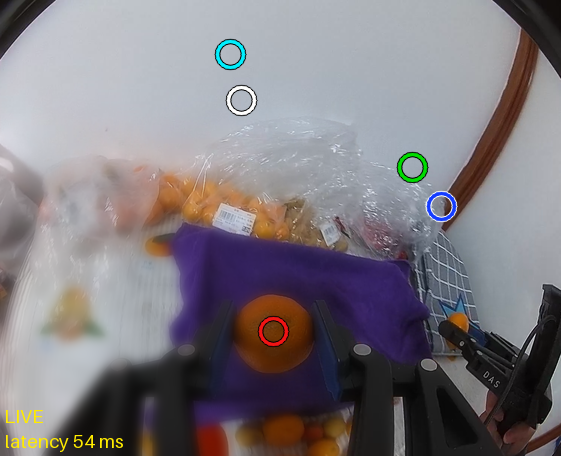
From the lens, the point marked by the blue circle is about 42.6 centimeters away.
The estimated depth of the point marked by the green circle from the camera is 49.7 centimeters.
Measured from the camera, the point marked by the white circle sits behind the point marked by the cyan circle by 5.8 centimeters.
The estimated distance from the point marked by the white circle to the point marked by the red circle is 34.2 centimeters.
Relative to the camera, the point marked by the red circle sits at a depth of 9.5 centimeters.
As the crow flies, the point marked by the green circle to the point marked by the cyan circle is 47.6 centimeters.
